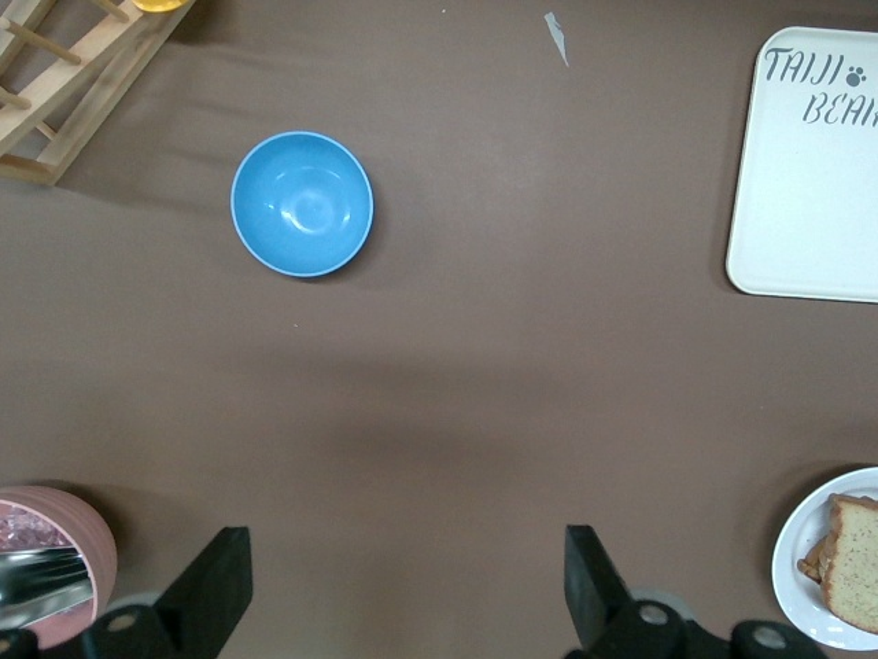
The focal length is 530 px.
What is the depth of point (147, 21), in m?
0.477
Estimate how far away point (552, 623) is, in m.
0.626
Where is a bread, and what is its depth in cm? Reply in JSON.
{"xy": [856, 560], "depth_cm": 56.0}
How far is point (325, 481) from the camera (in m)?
0.596
